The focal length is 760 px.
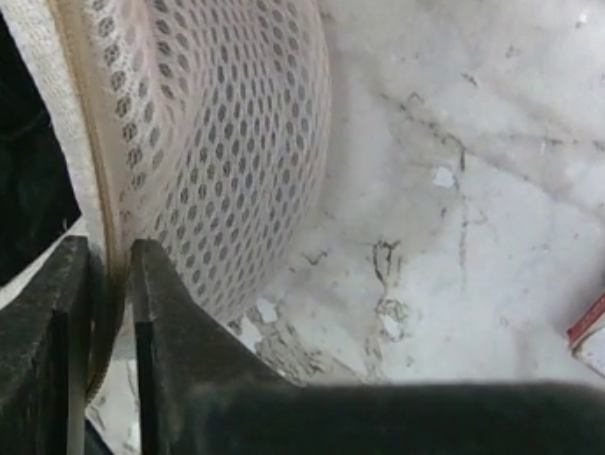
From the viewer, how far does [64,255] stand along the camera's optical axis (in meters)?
0.126

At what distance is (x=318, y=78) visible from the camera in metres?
0.205

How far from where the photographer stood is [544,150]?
0.690 feet

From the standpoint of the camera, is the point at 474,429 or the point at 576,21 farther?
the point at 576,21

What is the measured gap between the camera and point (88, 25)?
12.4 centimetres

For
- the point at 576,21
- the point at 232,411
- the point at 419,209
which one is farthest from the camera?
the point at 419,209

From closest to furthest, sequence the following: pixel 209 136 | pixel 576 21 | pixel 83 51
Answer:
pixel 83 51, pixel 209 136, pixel 576 21

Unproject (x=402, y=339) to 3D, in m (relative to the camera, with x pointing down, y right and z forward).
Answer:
(0.031, 0.027, 0.231)

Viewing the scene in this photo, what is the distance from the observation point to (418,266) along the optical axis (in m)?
0.226

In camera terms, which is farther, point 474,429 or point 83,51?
point 83,51

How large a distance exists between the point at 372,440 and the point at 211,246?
129 millimetres

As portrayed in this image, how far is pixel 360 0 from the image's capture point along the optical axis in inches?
8.56

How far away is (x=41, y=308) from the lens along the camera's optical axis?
10.0cm

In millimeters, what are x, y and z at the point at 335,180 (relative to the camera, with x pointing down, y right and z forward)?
(-14, 9, 229)

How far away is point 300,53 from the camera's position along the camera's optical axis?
7.74 inches

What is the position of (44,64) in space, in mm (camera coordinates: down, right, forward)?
(-28, -44, 123)

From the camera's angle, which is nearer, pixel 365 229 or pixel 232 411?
pixel 232 411

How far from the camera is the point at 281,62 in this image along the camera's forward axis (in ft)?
0.608

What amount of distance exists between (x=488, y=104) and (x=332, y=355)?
0.085m

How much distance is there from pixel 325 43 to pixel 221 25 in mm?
59

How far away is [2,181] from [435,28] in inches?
5.10

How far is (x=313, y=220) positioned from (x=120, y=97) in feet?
0.369
